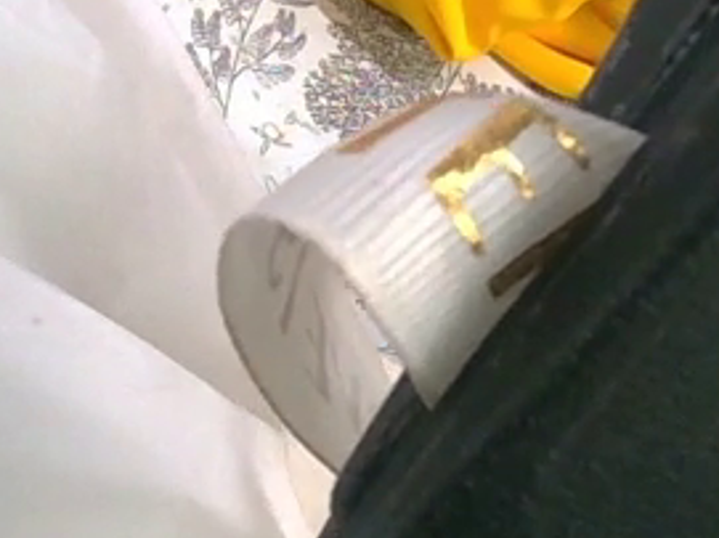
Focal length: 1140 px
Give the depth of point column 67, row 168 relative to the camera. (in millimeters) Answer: About 245 millimeters
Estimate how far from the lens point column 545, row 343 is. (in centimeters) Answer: About 6.7 centimeters
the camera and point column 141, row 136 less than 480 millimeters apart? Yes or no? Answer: Yes
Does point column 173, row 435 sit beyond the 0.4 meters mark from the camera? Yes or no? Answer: No
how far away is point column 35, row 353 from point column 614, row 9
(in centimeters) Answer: About 32.9 centimeters
